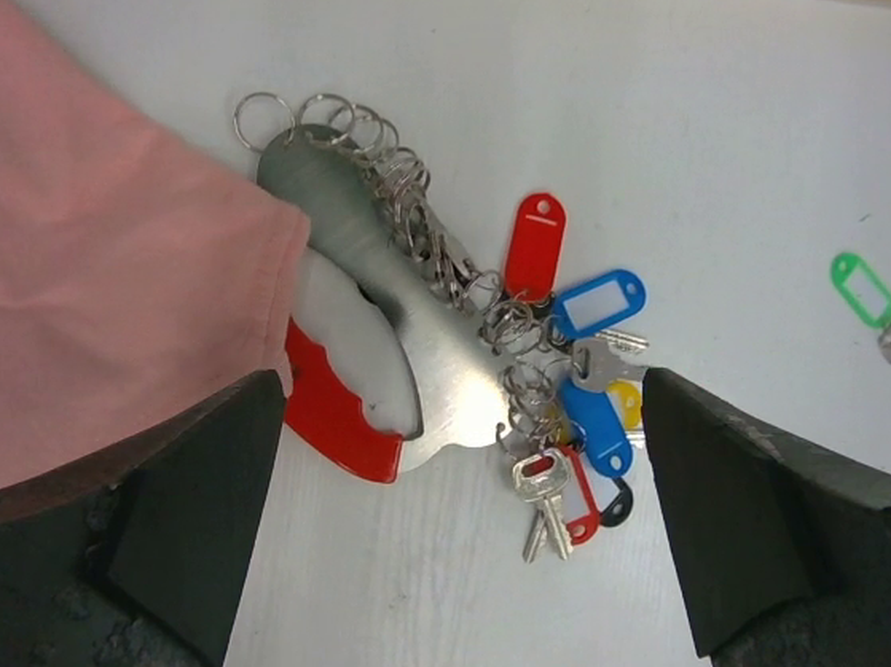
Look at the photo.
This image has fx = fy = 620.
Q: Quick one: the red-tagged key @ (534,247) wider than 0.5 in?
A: yes
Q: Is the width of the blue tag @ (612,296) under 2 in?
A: yes
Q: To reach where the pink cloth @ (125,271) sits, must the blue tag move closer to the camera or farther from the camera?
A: closer
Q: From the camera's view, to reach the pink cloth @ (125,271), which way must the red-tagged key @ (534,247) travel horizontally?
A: left
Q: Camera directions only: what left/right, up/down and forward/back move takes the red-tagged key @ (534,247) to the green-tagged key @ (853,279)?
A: 7.0 in to the right, 0.4 in down, 2.3 in forward
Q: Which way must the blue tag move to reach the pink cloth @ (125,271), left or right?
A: left
